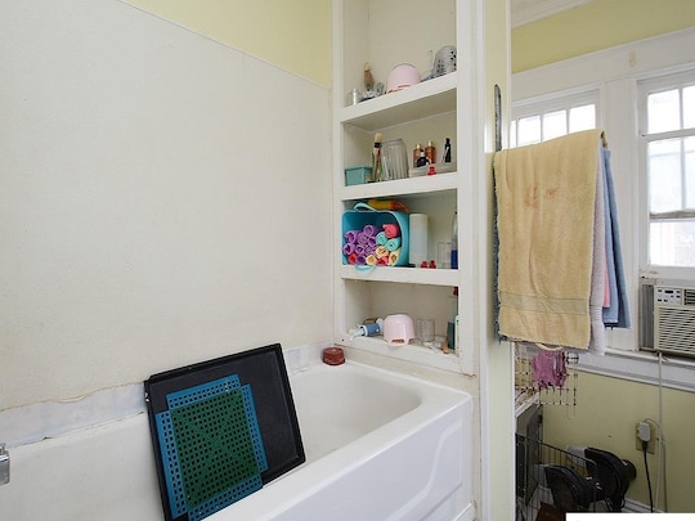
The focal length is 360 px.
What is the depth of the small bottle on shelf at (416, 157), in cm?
145.1
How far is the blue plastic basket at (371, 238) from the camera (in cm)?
155.3
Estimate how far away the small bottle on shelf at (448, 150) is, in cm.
136.5
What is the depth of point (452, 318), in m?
1.374
